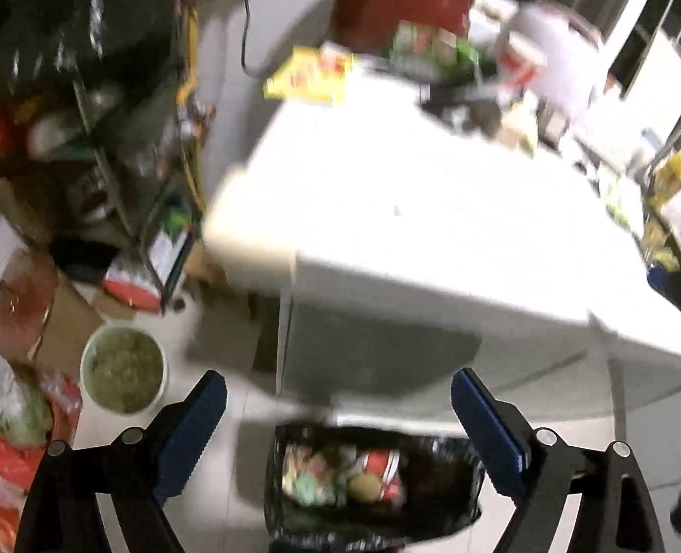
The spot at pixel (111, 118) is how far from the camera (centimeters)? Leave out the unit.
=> 38
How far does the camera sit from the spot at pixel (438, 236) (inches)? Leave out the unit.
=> 8
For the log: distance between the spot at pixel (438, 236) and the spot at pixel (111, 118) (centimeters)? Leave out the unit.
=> 58
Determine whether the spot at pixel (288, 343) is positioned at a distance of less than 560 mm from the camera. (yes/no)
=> yes
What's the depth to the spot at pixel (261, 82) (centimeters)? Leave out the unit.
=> 60
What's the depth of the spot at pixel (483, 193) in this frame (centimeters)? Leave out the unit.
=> 24
